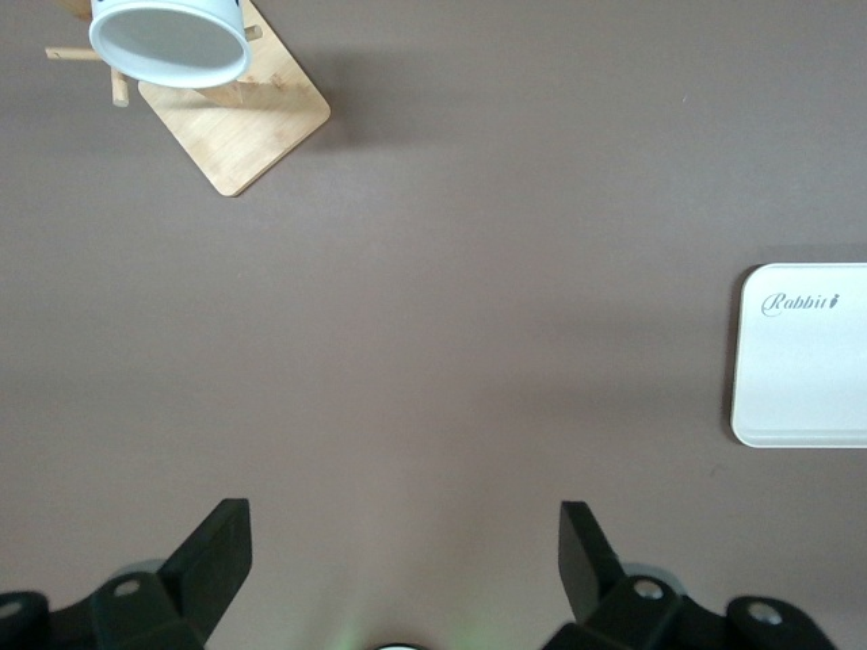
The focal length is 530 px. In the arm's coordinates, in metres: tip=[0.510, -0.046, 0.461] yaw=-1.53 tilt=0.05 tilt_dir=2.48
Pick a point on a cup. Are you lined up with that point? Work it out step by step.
Cup: pixel (170, 39)
Spot straight below the gripper: (441, 333)
Error right in the image ~ -0.170 m
Error up in the image ~ 0.236 m
Image right, in the arm's axes = (cos(yaw), sin(yaw)) = (cos(-1.53), sin(-1.53)) = (0.041, -0.999)
Image up, in the arm's axes = (-sin(yaw), cos(yaw)) = (0.999, 0.041)
Move = error right * image right + error up * image up = -0.170 * (0.041, -0.999) + 0.236 * (0.999, 0.041) = (0.229, 0.180) m
Target = tip + move = (0.510, -0.046) + (0.229, 0.180) = (0.739, 0.134) m
Distance to move = sqrt(0.229**2 + 0.180**2) = 0.291 m
Lined up (within 0.02 m)? 0.291 >= 0.02, so no
